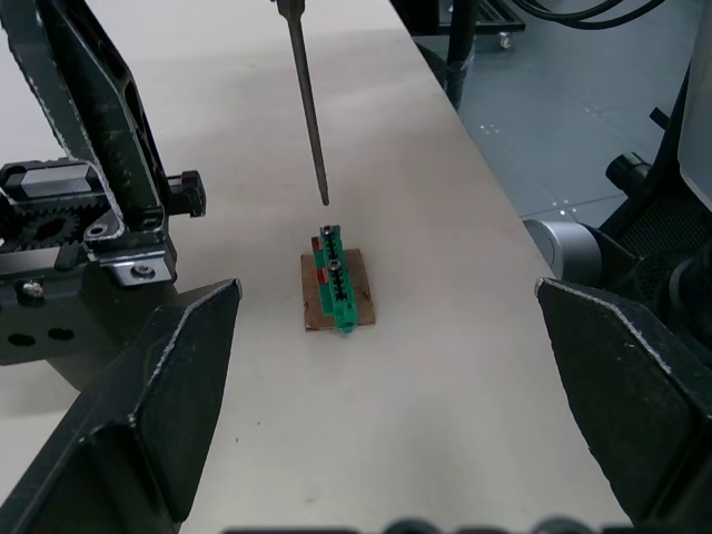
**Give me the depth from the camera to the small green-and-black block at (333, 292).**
It's roughly 16.8 cm from the lens.

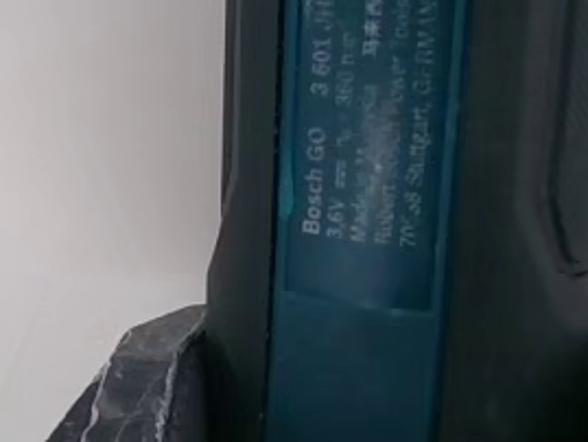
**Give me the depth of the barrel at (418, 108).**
It's roughly 6.5 cm from the lens.

